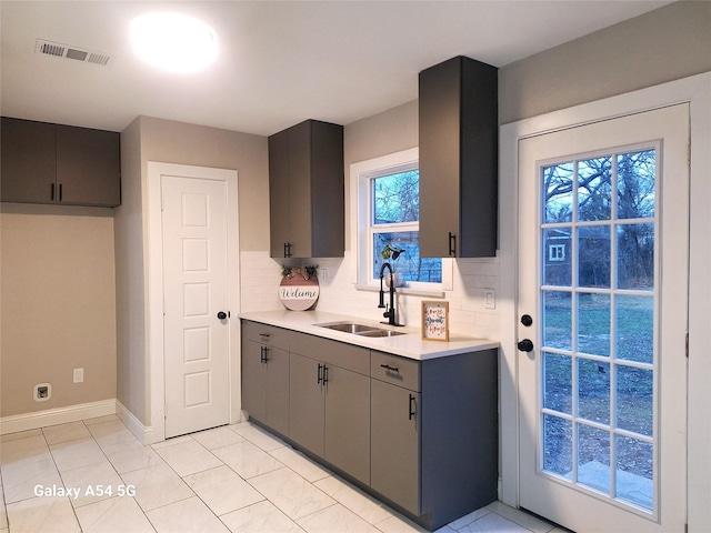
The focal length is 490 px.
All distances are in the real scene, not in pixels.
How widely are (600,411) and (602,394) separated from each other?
0.27 ft

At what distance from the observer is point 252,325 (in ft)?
13.1

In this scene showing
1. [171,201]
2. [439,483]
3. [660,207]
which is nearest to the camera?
[660,207]

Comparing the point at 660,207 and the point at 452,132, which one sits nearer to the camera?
the point at 660,207

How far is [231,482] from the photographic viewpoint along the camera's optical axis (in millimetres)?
3021

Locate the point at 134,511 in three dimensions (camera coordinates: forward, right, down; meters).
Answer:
(2.70, -1.22, 1.35)

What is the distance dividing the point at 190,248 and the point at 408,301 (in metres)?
1.79

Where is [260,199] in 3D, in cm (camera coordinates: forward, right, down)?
(430, -84, -59)

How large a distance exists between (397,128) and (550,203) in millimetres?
1328

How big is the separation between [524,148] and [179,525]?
2.71 meters

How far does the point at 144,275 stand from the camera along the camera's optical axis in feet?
12.1

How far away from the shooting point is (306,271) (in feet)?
14.3

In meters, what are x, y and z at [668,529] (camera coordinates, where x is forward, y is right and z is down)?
(2.10, 1.35, 1.13)

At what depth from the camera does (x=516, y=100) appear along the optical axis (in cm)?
270

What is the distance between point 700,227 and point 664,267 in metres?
0.21

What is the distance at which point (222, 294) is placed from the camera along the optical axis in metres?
4.07

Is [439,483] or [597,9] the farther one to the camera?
[439,483]

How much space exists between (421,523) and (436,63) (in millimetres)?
2475

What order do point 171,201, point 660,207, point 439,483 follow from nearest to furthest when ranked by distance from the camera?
point 660,207, point 439,483, point 171,201

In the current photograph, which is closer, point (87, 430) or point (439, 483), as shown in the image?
point (439, 483)

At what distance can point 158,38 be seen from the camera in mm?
2355

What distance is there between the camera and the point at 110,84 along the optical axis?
3.04m

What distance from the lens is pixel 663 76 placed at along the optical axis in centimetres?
211
